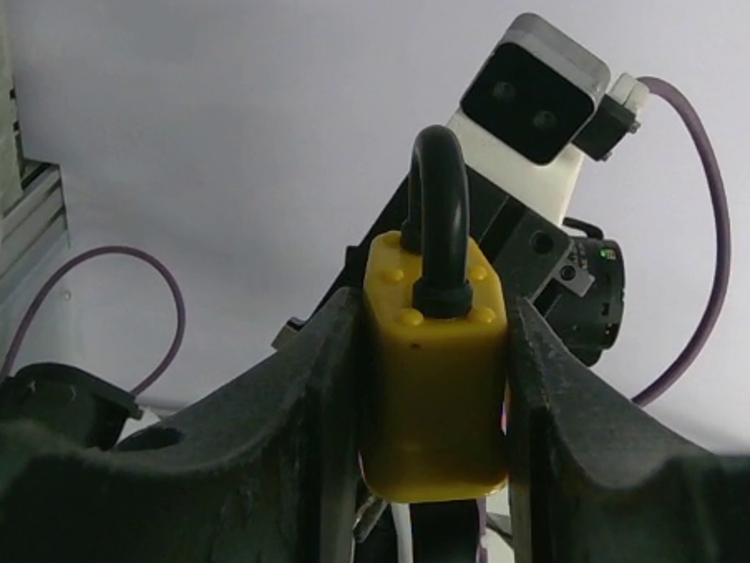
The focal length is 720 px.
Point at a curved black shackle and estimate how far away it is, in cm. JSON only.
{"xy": [435, 221], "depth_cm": 12.5}
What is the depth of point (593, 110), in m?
0.256
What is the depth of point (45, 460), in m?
0.035
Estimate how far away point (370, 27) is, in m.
0.613
